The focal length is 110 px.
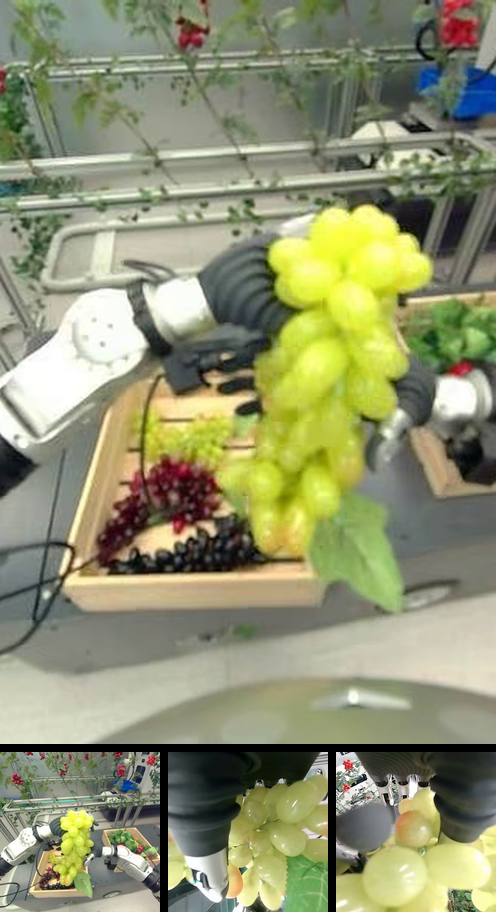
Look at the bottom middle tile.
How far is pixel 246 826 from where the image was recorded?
9.0 cm

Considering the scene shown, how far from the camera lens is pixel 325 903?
0.220 ft

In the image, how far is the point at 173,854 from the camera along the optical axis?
0.10m

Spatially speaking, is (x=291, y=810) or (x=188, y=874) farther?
(x=188, y=874)

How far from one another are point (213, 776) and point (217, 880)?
0.07 metres

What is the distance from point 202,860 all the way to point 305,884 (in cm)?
7.7

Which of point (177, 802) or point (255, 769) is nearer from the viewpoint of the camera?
point (177, 802)

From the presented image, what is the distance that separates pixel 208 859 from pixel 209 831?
2.1 centimetres

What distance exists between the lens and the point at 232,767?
0.162 feet

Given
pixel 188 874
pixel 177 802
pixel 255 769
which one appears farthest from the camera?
pixel 188 874

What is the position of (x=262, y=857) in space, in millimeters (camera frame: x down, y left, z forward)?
(23, -13, 95)

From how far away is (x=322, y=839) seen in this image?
97mm

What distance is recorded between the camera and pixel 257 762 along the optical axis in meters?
0.07

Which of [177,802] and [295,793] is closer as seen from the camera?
[177,802]

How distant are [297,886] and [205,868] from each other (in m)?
0.07

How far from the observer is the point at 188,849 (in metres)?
0.06

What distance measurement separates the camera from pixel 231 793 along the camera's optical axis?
53 mm

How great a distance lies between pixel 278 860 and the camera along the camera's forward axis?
0.309ft

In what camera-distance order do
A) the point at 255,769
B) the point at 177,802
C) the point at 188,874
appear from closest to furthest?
the point at 177,802
the point at 255,769
the point at 188,874

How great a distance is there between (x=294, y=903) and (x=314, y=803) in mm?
74

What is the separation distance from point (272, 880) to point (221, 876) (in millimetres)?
45

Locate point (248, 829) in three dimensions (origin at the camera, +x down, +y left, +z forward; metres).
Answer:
(-0.002, 0.000, 0.090)

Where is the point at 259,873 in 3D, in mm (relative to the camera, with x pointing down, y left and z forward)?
(38, -10, 95)
